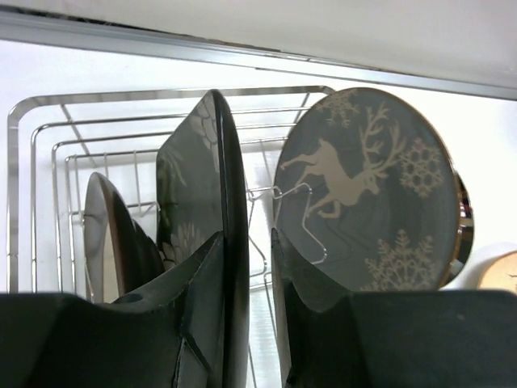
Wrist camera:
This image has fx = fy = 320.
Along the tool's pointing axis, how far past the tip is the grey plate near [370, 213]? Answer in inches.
3.4 in

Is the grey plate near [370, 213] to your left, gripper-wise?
no

